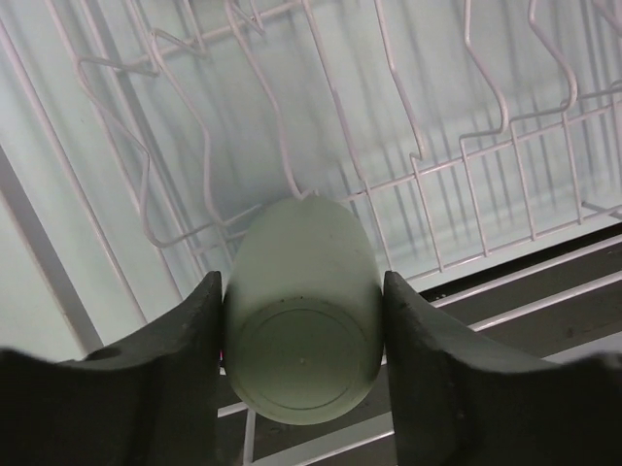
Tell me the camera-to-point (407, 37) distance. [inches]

9.0

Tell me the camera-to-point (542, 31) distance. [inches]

9.1

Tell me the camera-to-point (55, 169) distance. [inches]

9.1

